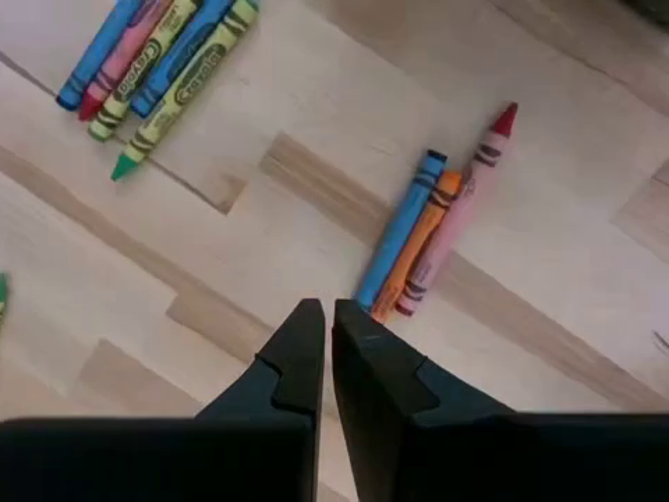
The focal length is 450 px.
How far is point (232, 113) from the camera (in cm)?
18.4
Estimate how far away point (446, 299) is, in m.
0.192
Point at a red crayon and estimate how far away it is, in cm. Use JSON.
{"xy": [481, 173], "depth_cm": 17.3}
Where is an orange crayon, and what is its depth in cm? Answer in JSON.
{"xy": [443, 194], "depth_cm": 17.5}
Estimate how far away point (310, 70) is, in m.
0.176
